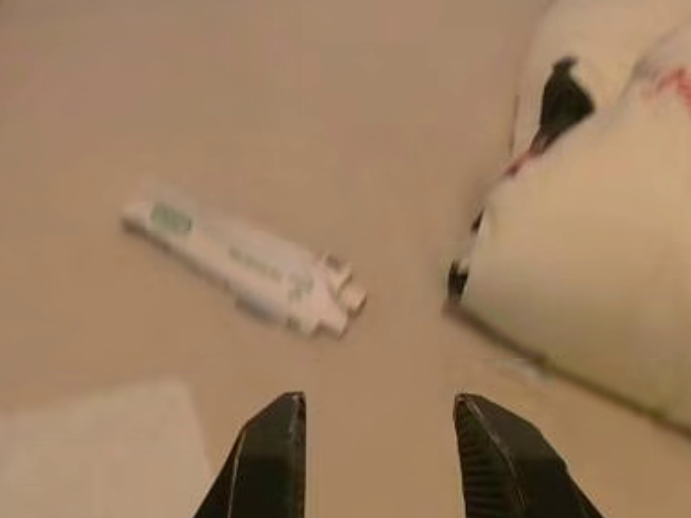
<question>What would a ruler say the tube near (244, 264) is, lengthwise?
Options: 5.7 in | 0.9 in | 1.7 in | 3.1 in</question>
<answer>5.7 in</answer>
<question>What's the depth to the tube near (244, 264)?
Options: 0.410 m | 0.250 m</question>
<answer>0.410 m</answer>
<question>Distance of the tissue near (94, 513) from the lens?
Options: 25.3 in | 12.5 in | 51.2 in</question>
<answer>12.5 in</answer>
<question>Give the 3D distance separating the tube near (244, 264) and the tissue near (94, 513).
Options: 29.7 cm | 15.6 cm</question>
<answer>15.6 cm</answer>
